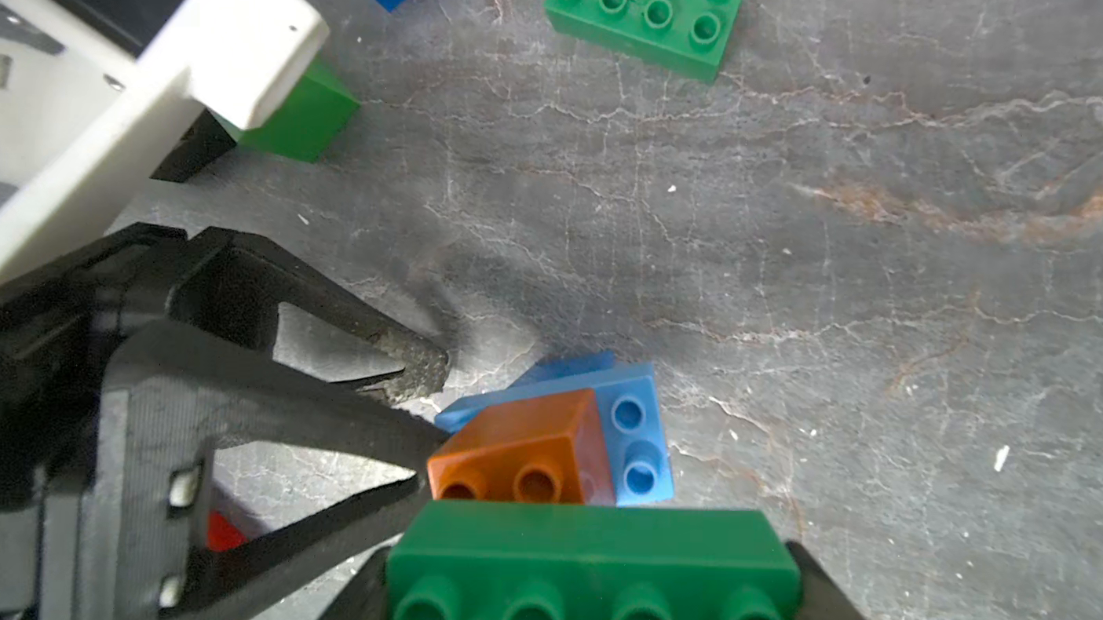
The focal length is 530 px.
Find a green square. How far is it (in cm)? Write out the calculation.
Position in the image: (316, 110)
Edges: (254, 149), (346, 89)
Span in the image = √((346 - 254)² + (149 - 89)²) = 110 px
True span ≈ 3.8 cm
Distance from the camera = focal length × true span / span in the image = 530 × 3.8 / 110 = 18.3 cm
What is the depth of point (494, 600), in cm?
8.1
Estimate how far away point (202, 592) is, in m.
0.111
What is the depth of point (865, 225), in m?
0.188
